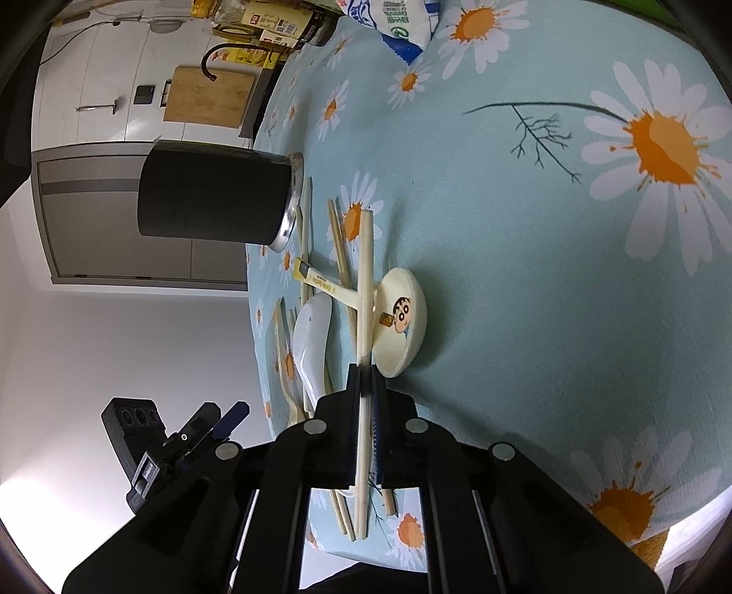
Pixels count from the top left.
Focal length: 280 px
which nearer the spot at x=145, y=337 vs the spot at x=271, y=151: the spot at x=271, y=151
which nearer the spot at x=401, y=195 vs the spot at x=284, y=363: the spot at x=401, y=195
which nearer the spot at x=334, y=261 vs the spot at x=604, y=330: the spot at x=604, y=330
distance camera to the spot at x=277, y=169: 24.9 cm
d(the spot at x=277, y=169, the spot at x=604, y=330): 28.3 cm
the spot at x=334, y=261 / the spot at x=401, y=195 distance: 7.2 cm
